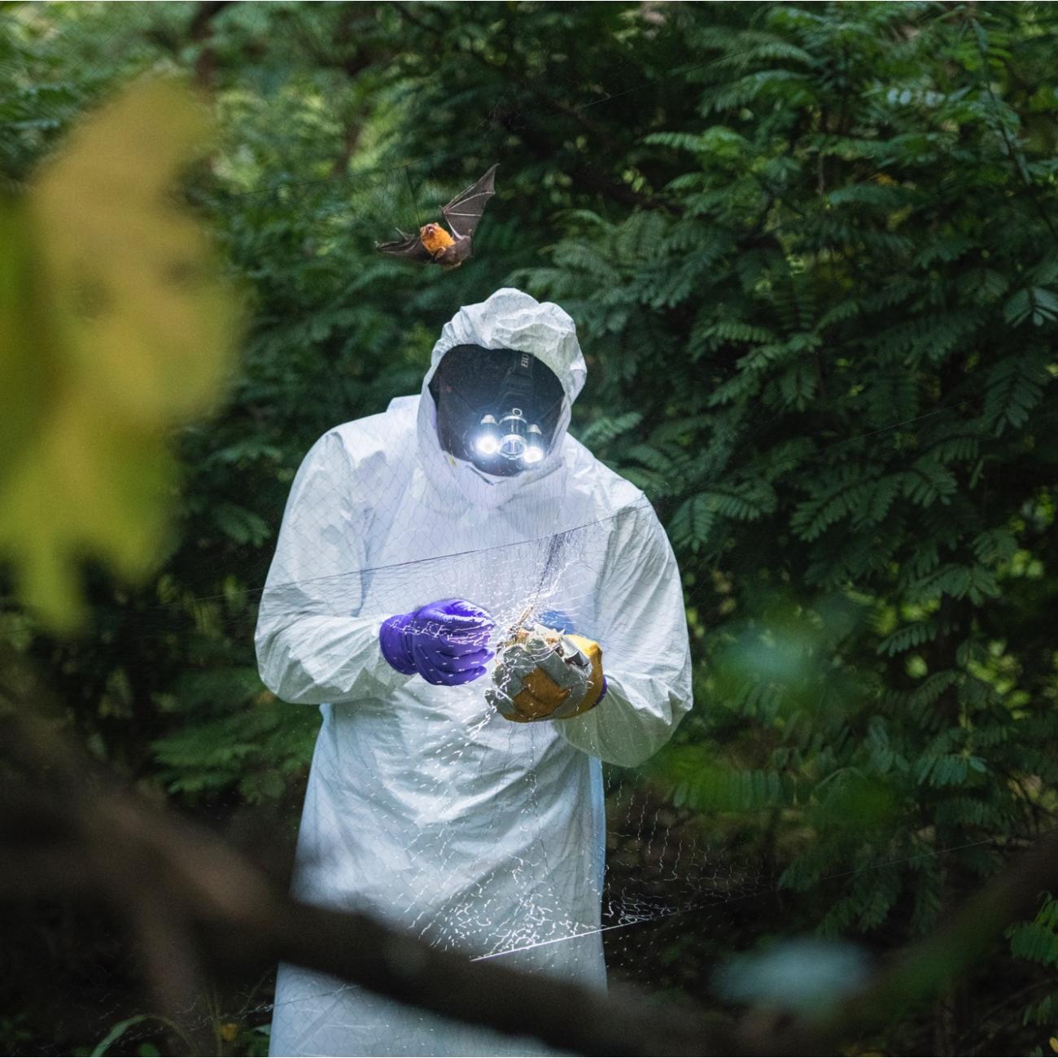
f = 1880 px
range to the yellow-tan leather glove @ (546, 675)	8.1 feet
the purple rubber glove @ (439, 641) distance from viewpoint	8.3 feet
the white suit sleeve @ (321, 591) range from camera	8.7 feet
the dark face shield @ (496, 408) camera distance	9.1 feet
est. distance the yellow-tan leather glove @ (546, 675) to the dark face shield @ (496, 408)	1.5 feet
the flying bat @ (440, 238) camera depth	9.7 feet
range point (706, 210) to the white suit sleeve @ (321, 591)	3.8 feet
